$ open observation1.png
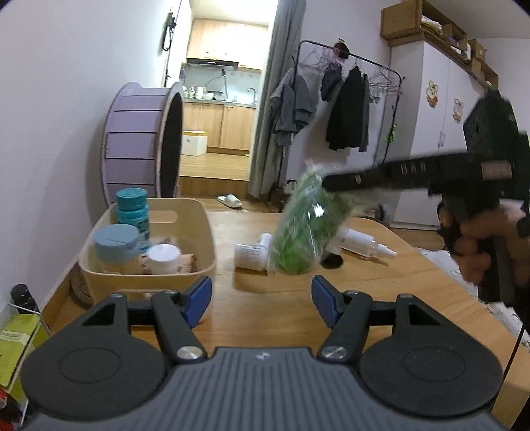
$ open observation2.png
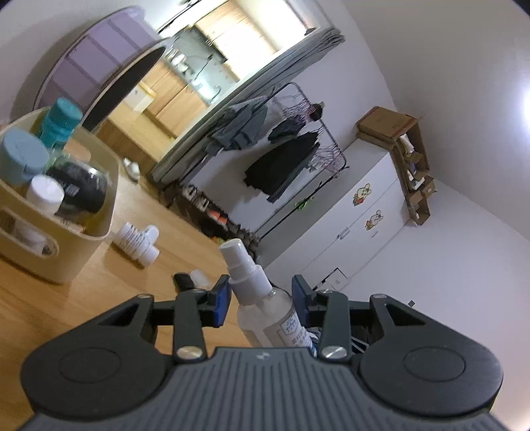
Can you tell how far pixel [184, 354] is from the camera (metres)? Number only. 0.06
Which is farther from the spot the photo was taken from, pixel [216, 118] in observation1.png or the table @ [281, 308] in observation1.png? pixel [216, 118] in observation1.png
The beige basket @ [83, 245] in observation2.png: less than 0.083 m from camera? no
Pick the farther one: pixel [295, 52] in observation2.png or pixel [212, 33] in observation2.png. pixel [212, 33] in observation2.png
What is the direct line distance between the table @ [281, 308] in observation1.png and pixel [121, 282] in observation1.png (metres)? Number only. 0.18
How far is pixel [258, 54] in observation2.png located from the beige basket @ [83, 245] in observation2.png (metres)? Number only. 4.02
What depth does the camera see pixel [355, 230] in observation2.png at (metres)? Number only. 2.51
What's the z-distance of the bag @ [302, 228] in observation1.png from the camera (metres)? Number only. 0.21
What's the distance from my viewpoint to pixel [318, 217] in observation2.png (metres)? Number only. 2.27
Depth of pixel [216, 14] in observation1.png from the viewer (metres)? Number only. 2.67
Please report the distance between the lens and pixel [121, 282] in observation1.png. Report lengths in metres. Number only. 0.18
